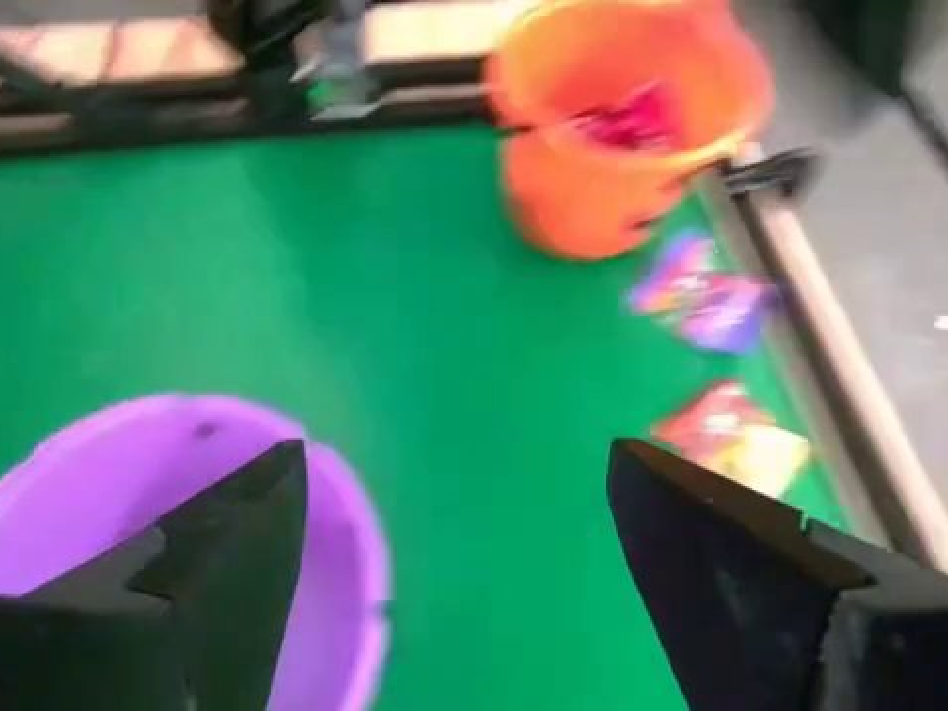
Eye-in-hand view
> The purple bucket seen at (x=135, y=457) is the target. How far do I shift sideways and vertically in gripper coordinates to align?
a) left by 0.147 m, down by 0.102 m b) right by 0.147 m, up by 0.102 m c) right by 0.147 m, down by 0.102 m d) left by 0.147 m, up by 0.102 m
a
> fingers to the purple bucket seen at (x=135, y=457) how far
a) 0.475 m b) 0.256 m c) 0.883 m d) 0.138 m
b
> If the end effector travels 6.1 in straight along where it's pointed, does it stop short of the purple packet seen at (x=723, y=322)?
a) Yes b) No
a
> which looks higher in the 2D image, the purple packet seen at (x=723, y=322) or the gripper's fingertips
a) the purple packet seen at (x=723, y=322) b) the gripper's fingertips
a
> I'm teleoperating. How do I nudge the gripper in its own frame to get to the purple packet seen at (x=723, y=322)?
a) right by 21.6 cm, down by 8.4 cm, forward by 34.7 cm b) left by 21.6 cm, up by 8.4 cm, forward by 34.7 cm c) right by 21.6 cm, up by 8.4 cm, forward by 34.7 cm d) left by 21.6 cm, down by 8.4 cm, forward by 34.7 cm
a
